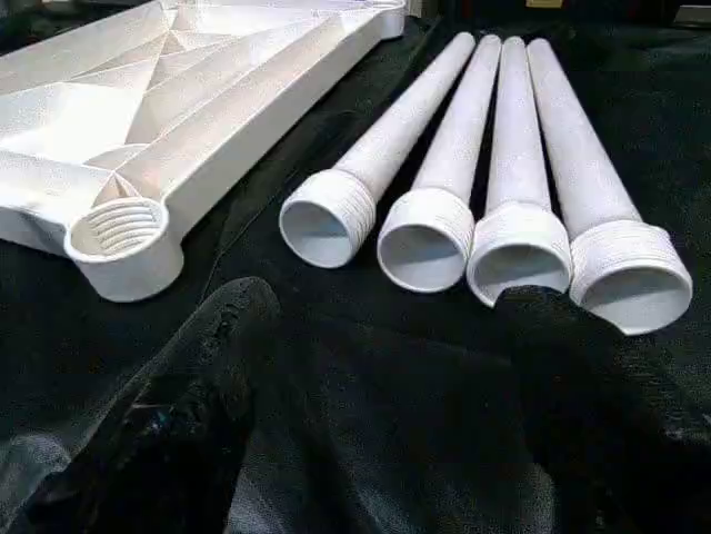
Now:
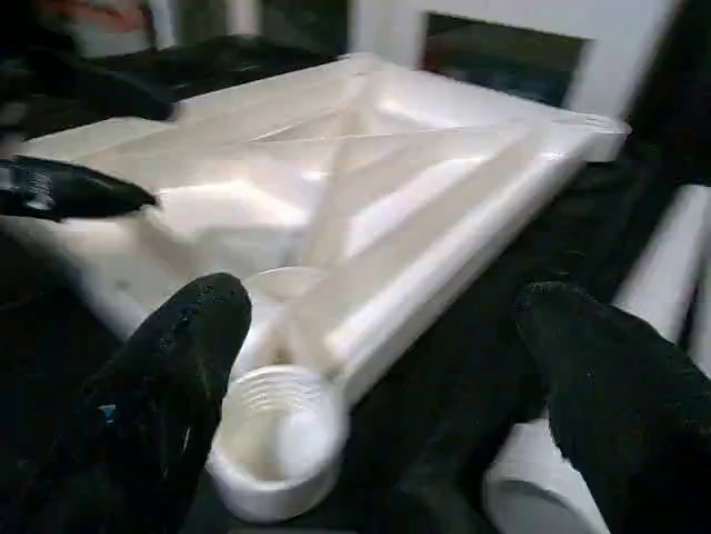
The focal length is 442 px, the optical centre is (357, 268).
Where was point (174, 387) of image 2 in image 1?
on the gripper
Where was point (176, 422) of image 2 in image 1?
on the gripper
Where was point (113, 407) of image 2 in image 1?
on the gripper
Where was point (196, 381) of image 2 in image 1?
on the gripper
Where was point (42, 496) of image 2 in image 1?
on the gripper
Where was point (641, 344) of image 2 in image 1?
on the gripper
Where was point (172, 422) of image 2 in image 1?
on the gripper
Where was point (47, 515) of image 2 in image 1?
on the gripper
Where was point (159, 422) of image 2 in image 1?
on the gripper
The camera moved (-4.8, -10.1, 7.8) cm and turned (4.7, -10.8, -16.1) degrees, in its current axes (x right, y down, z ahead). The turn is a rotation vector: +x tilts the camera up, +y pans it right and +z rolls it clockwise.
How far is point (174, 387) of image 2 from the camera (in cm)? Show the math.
In image 1: it moves with the camera, so can't triangulate
Estimated depth ≈ 7.3 cm
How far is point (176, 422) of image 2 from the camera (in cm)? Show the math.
In image 1: it moves with the camera, so can't triangulate
Estimated depth ≈ 7.2 cm
